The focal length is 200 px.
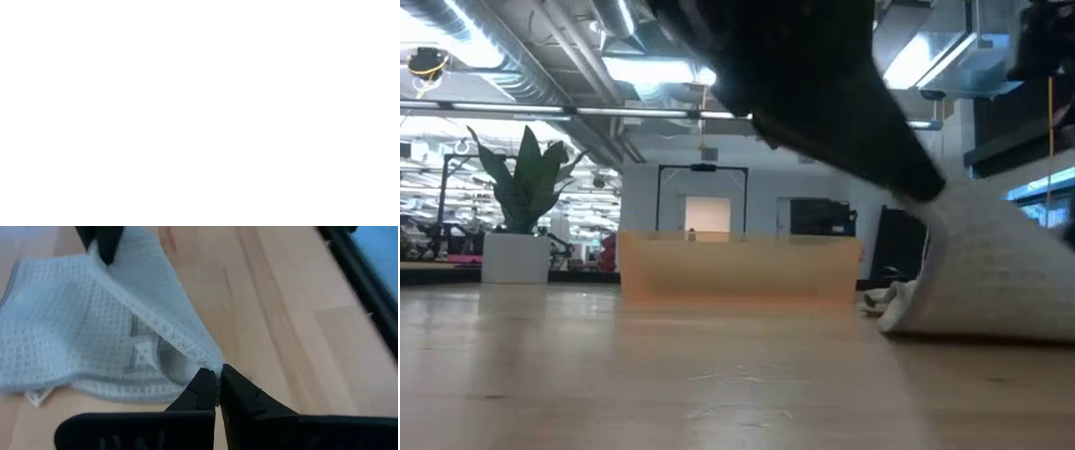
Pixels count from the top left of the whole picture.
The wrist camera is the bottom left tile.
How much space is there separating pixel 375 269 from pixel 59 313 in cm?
33.8

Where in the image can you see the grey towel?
(206,359)

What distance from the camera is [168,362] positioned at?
0.17 m

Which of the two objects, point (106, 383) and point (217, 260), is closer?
point (106, 383)

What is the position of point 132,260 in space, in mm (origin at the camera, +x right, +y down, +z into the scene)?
(-62, -72, 182)

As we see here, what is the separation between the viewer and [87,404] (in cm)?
17.8

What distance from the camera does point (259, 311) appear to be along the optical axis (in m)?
0.21

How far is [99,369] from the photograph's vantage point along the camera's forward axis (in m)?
0.18

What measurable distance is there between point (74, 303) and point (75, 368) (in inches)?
3.25

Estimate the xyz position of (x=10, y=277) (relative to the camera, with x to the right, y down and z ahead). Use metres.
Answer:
(-0.231, -0.075, 0.242)

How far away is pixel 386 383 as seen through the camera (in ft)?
0.55

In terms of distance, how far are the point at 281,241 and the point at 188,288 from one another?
134mm

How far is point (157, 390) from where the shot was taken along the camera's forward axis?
0.17m

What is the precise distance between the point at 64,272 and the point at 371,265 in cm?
35.0

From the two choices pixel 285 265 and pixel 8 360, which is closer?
pixel 8 360

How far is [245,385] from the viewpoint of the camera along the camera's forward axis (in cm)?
7.8

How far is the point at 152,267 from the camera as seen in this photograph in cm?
17.9
